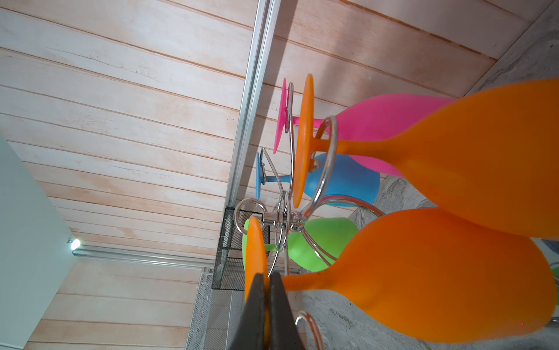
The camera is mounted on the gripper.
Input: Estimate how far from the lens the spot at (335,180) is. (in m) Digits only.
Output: 0.268
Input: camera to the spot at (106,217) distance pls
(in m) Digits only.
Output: 0.681
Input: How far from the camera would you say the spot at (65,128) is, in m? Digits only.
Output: 0.456
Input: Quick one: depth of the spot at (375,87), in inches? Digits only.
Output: 14.5
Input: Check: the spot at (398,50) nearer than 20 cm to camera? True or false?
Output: False
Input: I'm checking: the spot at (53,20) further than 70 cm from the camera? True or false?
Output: False
